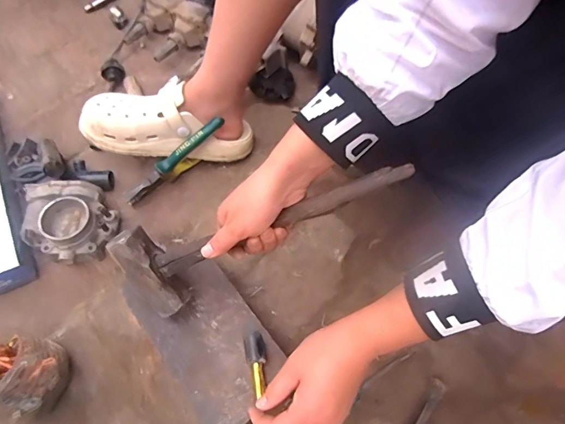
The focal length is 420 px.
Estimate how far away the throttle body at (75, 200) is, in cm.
60.9
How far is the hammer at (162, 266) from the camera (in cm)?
43.8
